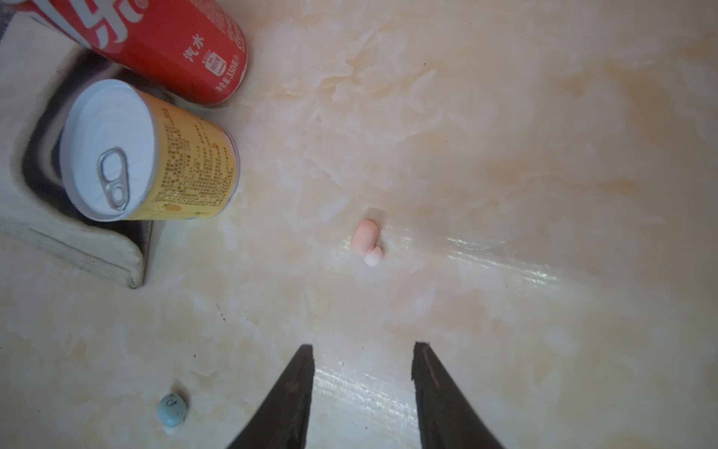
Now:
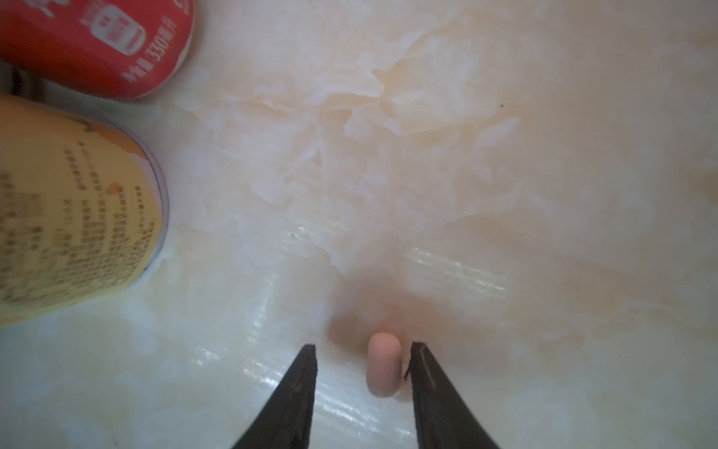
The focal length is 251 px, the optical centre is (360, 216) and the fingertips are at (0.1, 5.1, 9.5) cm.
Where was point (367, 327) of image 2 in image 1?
[356, 216]
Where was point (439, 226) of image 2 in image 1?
[394, 145]
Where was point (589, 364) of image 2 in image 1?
[505, 220]
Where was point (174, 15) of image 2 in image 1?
[238, 53]
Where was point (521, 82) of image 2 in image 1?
[435, 47]
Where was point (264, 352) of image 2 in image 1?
[297, 240]
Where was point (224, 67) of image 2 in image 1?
[264, 77]
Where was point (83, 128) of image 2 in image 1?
[199, 118]
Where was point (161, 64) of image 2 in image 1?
[233, 80]
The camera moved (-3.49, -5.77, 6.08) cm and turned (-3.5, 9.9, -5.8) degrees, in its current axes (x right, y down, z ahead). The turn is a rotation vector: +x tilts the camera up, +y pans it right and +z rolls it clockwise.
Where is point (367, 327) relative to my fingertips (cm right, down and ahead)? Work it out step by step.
Match in image 1: (356, 216)
Lens distortion: small
Corrected for the turn = (356, 216) rotated by (3.5, -9.9, 5.8) degrees = (313, 198)
Shift in y = 198 − 327 = -129 px
Pixels from centre = 198 − 216 = -18 px
Depth = (focal length × move down − pixels from centre × move ahead) / shift = (251 × (-5.77) − (-18) × 6.08) / (-129) = (-1448.27 − (-109.44)) / (-129) = -1338.83 / (-129) = 10.4 cm
Right of the camera ≈ 0.3 cm
Down from the camera ≈ 4.3 cm
From the fingertips = (right, down, depth) − fingertips = (0.3, 4.3, 10.4) − (0.1, 5.1, 9.5) = (0.2, -0.8, 0.9) cm
Between the fingers? maybe
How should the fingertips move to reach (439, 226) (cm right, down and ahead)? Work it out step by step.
Match in image 1: (394, 145)
Lens distortion: small
Corrected for the turn = (394, 145) rotated by (3.5, -9.9, 5.8) degrees = (359, 131)
Shift in y = 131 − 226 = -95 px
Pixels from centre = 131 − 216 = -85 px
Depth = (focal length × move down − pixels from centre × move ahead) / shift = (251 × (-5.77) − (-85) × 6.08) / (-95) = (-1448.27 − (-516.8)) / (-95) = -931.47 / (-95) = 9.8 cm
Right of the camera = (x − centre x) × depth / focal length = (439 − 360) × 9.8 / 251 = 3.1 cm
Down from the camera = (y − centre y) × depth / focal length = (226 − 216) × 9.8 / 251 = 0.4 cm
From the fingertips = (right, down, depth) − fingertips = (3.1, 0.4, 9.8) − (0.1, 5.1, 9.5) = (3.0, -4.7, 0.3) cm
Between the fingers? no
